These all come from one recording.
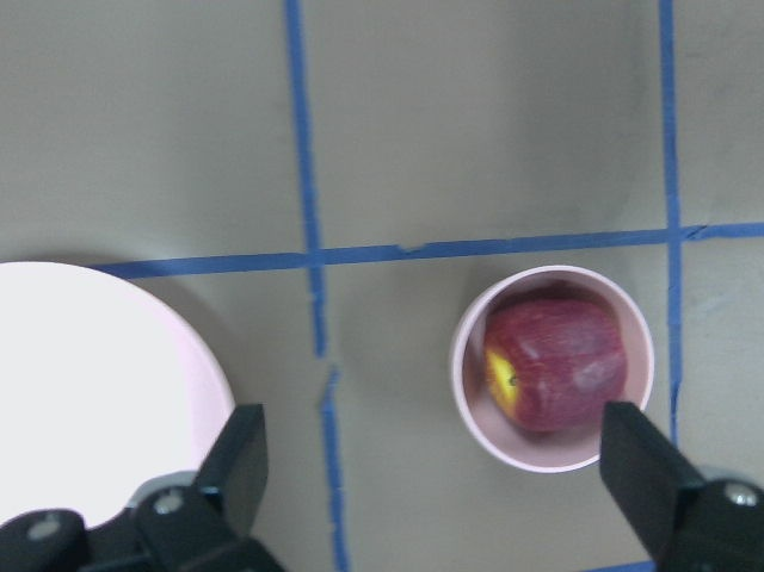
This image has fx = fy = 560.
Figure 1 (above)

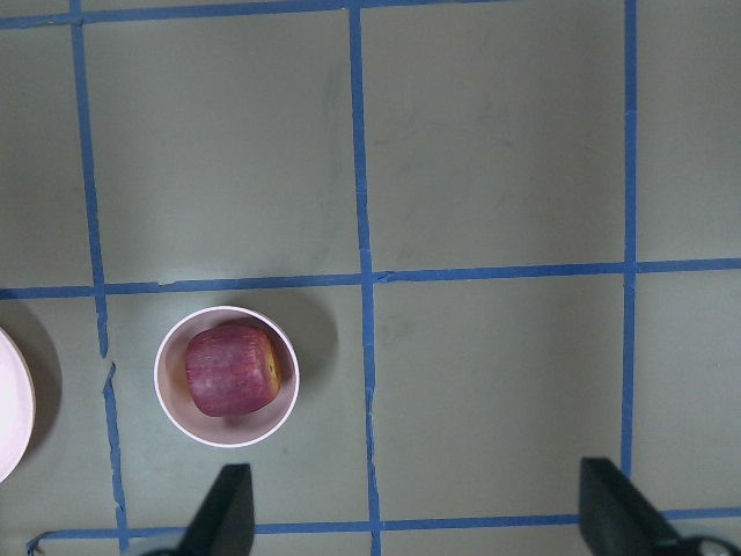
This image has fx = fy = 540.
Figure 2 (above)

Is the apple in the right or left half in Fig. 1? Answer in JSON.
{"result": "right"}

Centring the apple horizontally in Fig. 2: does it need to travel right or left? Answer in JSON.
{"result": "right"}

